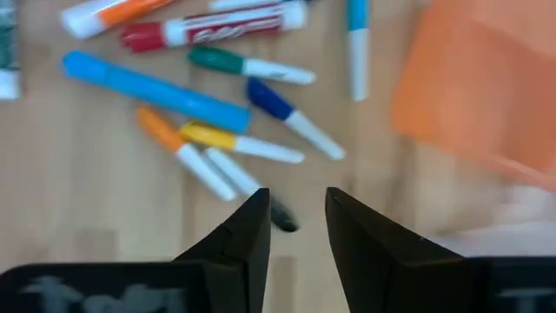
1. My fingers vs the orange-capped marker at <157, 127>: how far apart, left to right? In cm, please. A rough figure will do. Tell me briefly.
Should be 9 centimeters left.
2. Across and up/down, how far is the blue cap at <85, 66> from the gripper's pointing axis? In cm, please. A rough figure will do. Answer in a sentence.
To line the gripper up with the blue cap at <85, 66> in its own frame, it should move 13 centimeters left and 5 centimeters up.
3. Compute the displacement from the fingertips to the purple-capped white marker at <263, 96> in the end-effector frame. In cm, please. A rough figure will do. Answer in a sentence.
You'd move 2 centimeters left, 2 centimeters up and 10 centimeters forward.
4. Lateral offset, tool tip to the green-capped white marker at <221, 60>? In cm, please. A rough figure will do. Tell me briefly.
Something like 5 centimeters left.
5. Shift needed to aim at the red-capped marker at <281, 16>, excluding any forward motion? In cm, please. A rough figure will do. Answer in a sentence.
Move 1 centimeter left and 8 centimeters up.
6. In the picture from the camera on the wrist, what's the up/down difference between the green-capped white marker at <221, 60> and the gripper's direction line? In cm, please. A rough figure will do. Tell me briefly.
5 centimeters up in the tool frame.
